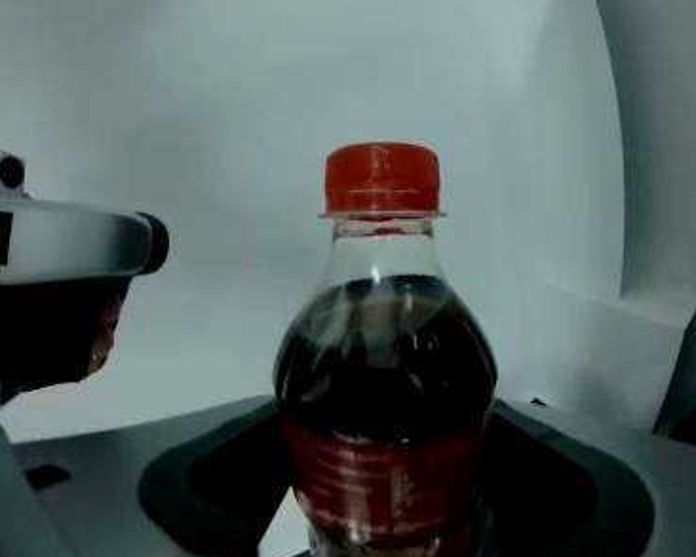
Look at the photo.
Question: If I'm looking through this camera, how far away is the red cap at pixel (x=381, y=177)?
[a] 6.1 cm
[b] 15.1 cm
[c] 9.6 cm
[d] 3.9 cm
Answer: a

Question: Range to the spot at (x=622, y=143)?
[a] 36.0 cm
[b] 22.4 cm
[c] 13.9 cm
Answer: b

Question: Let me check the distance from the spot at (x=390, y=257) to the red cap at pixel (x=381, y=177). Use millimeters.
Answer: 18 mm

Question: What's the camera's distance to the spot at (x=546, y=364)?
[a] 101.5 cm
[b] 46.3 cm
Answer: b

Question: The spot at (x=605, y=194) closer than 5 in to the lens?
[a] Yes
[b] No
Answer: b

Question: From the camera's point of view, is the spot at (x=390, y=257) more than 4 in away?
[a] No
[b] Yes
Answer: a

